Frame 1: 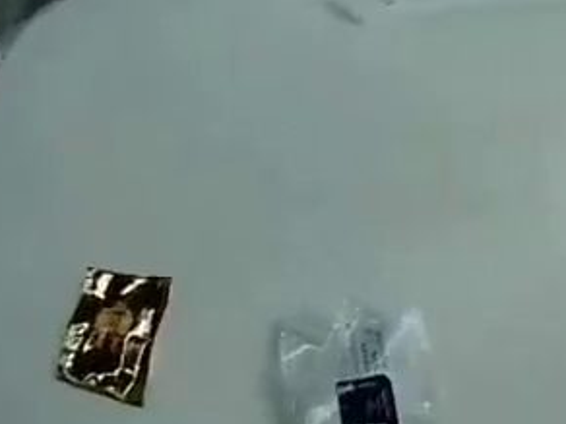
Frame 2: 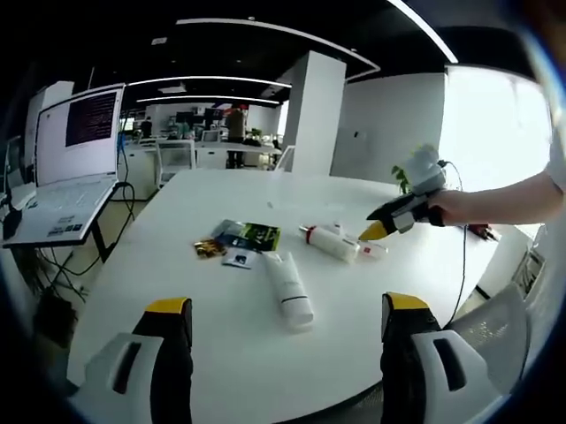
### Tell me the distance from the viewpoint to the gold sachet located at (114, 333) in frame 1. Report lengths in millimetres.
Around 191 mm.

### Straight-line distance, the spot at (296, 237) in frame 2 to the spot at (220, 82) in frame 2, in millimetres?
Around 6391 mm.

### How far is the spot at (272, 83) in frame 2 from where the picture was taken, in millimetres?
Around 4582 mm.

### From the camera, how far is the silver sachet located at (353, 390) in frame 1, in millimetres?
Around 149 mm.

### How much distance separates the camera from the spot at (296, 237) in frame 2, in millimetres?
Around 478 mm.

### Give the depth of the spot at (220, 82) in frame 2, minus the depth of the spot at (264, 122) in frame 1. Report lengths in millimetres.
4468 mm.

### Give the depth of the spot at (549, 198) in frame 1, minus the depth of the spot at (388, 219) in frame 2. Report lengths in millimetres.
-95 mm.

